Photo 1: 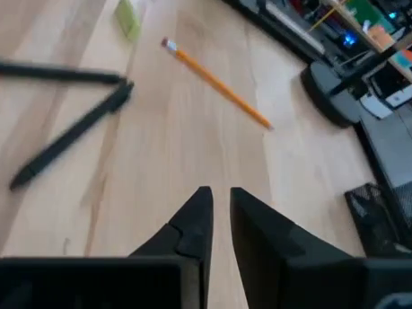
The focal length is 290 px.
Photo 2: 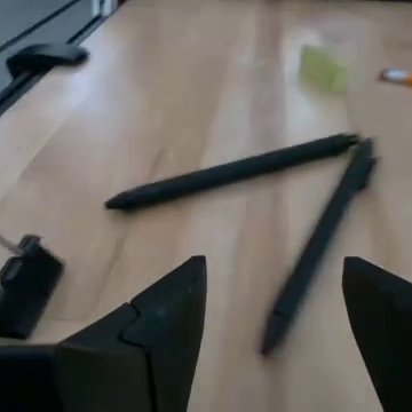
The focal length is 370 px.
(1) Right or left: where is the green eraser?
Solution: right
